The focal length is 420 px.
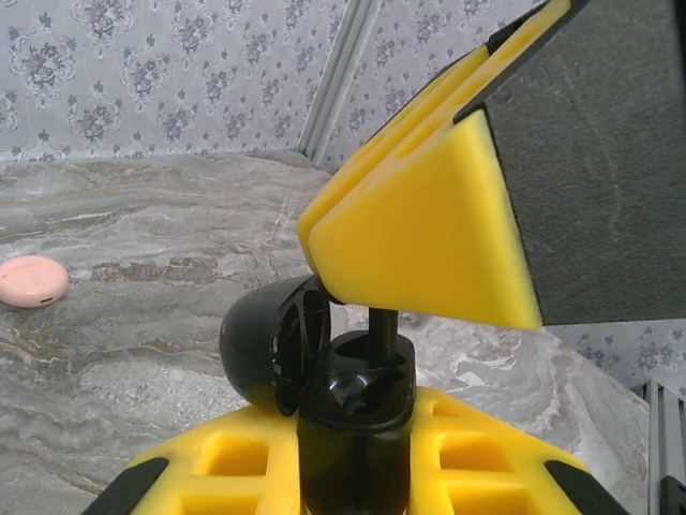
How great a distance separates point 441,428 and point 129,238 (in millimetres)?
439

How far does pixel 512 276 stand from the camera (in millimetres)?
61

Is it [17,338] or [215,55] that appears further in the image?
[215,55]

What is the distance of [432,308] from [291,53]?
28.66 inches

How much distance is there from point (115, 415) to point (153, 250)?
0.623 ft

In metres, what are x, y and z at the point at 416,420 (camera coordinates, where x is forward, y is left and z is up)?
(0.064, -0.012, -0.025)

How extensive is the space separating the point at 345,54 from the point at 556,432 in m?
0.69

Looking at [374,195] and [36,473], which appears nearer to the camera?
[374,195]

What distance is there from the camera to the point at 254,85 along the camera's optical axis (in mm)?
678

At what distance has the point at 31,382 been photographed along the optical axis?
0.28 meters

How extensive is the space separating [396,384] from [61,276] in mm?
357

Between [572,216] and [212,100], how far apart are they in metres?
0.66

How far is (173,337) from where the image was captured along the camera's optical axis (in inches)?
14.03

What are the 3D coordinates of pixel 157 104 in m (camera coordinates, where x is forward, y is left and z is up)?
(0.564, 0.249, 0.207)

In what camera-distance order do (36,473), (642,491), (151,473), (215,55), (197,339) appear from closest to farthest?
(151,473) → (36,473) → (197,339) → (642,491) → (215,55)

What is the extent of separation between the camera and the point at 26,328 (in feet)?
1.02

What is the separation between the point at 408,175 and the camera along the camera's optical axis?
0.06m

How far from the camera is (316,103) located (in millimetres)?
823

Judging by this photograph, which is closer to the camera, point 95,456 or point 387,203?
point 387,203

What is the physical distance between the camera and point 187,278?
1.374ft

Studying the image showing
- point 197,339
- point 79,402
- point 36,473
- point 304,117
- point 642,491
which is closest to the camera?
point 36,473

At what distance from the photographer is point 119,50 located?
49.1cm

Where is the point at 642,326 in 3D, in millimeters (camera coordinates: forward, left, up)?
(610, -443, -101)
